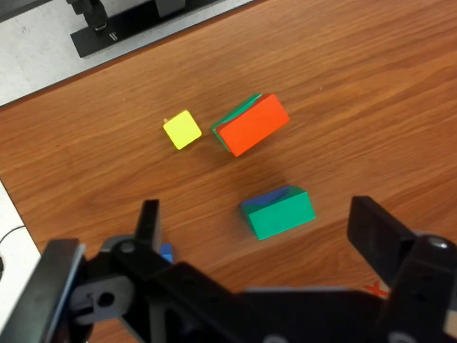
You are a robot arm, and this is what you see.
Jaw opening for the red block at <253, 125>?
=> Close to 3.1 cm.
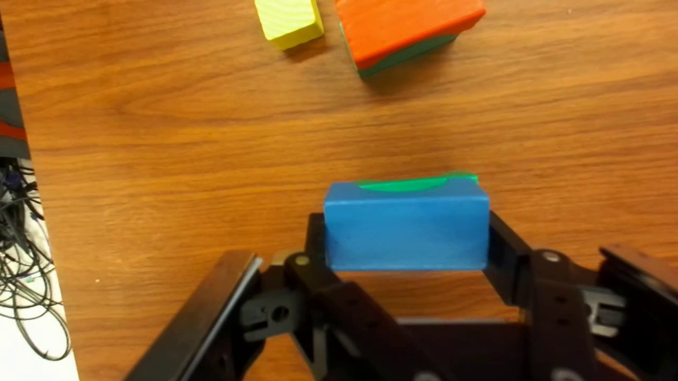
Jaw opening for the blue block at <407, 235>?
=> Close to 3.9 cm.
